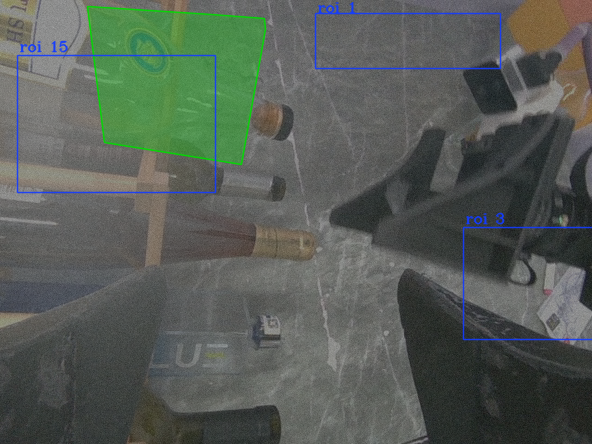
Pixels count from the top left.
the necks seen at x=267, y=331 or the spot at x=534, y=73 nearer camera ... The spot at x=534, y=73
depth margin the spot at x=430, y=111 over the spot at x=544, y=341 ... 59.4 cm
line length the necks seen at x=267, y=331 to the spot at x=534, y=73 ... 30.0 cm
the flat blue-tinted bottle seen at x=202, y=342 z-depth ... 34.5 cm
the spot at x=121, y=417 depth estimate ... 10.9 cm
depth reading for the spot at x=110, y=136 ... 25.8 cm
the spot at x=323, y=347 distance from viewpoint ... 48.8 cm
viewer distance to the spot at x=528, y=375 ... 6.9 cm
